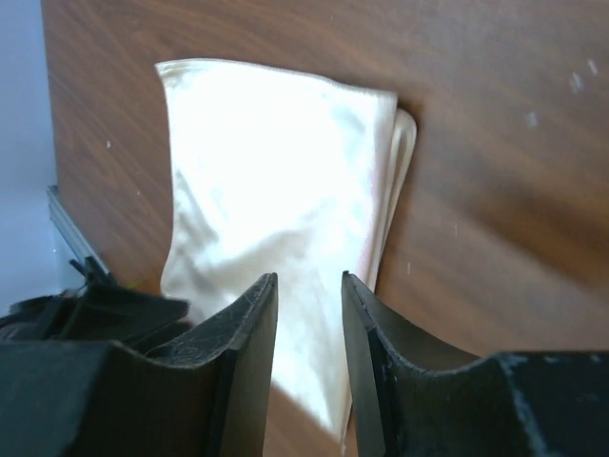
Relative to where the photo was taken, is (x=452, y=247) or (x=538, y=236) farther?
(x=452, y=247)

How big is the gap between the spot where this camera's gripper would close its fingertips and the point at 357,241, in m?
0.091

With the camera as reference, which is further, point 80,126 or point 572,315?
point 80,126

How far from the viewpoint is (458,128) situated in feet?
0.583

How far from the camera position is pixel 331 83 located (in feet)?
0.714

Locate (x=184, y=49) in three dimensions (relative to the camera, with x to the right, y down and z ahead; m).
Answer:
(-0.107, -0.155, 0.311)

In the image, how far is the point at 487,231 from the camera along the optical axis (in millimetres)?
180

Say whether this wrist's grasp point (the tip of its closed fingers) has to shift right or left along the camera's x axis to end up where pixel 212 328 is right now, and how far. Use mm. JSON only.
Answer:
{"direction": "left", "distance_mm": 22}

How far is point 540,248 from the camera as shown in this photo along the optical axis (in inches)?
6.53

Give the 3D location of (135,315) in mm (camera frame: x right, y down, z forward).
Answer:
(-144, 66, 304)

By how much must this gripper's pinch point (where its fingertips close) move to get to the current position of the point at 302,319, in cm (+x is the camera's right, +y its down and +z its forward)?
(-0.6, 4.7, 13.8)

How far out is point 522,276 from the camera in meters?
0.174

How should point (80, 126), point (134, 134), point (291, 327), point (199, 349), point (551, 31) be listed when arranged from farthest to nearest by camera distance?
point (80, 126)
point (134, 134)
point (291, 327)
point (551, 31)
point (199, 349)

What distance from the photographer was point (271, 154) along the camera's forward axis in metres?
0.269

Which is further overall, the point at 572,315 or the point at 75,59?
the point at 75,59

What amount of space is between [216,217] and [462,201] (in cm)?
22.1

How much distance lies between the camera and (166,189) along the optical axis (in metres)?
0.393

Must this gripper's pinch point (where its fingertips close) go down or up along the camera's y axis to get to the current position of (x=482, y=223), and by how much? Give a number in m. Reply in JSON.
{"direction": "up", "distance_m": 0.023}

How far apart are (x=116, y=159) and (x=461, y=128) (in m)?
0.427

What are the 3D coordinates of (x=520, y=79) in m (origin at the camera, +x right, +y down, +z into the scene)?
(0.087, -0.065, 0.156)

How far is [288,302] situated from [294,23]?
7.63 inches

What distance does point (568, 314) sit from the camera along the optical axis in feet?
0.540

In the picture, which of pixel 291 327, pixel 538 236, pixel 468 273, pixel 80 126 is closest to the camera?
pixel 538 236

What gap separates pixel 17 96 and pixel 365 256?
655 mm

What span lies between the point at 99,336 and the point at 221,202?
142 mm

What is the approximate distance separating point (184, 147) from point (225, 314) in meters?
0.281

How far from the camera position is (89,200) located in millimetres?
571
